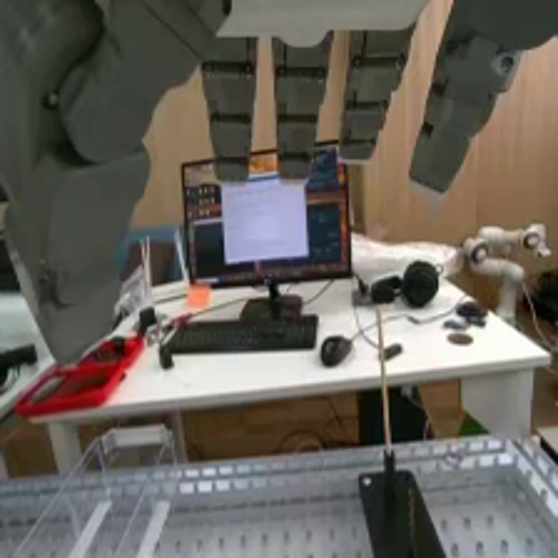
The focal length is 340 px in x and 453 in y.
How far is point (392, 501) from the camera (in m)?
0.390
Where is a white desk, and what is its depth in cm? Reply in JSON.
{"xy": [237, 384], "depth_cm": 78.3}
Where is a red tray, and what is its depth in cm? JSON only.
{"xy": [85, 382], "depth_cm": 83.5}
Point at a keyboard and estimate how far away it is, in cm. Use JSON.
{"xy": [245, 335], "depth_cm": 96.8}
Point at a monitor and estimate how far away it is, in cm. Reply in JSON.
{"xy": [267, 230], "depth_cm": 108.3}
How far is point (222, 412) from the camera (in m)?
2.117
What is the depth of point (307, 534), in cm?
37.5
